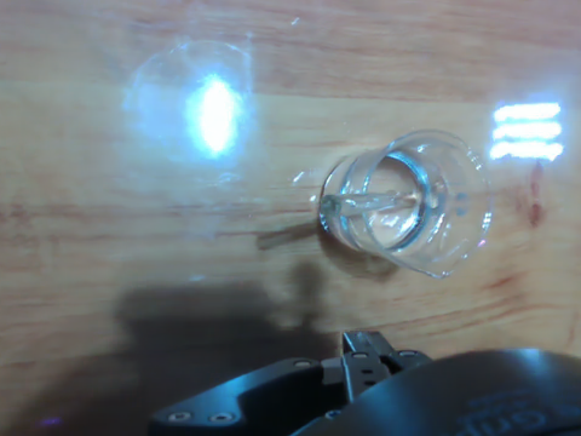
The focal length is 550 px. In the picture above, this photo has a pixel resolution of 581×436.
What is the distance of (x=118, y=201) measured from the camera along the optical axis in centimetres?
37.9

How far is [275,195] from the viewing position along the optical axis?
40.1cm

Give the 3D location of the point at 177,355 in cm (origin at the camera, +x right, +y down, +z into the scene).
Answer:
(-8.2, 9.9, 39.2)

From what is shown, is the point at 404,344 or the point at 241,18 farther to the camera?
the point at 404,344

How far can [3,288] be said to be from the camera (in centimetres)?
36.6

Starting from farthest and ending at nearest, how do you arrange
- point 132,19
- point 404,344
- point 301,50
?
point 404,344, point 301,50, point 132,19

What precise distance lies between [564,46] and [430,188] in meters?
0.164

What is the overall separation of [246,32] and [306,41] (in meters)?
0.045

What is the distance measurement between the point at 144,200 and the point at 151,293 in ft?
0.218

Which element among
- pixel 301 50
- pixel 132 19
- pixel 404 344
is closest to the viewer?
pixel 132 19

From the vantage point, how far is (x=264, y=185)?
399mm

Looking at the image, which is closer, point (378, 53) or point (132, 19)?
point (132, 19)

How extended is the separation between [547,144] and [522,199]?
48 mm

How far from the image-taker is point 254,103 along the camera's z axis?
395mm

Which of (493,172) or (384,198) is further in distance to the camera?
(493,172)

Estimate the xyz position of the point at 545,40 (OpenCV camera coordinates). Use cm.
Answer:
(19.9, -13.8, 43.8)

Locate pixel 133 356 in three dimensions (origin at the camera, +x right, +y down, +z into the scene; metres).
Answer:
(-0.111, 0.098, 0.385)

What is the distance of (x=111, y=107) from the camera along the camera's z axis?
1.231 ft

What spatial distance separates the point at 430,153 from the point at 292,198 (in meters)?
0.106

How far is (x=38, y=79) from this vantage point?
0.365m

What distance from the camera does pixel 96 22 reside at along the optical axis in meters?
0.371

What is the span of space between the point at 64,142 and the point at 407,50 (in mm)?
257

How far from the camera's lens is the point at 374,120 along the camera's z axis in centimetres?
41.4
